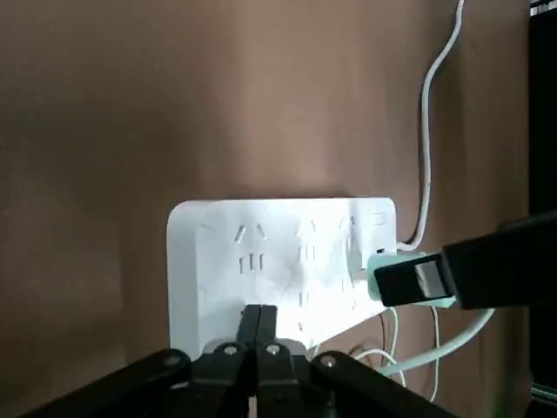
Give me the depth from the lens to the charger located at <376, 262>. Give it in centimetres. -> around 22.1 centimetres
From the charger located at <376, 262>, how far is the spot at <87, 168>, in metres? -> around 0.173 metres
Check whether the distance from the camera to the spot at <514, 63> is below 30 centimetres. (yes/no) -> no
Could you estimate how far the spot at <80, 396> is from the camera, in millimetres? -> around 87 millimetres
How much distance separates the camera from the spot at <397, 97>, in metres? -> around 0.338 metres
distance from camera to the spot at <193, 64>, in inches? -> around 6.6 inches
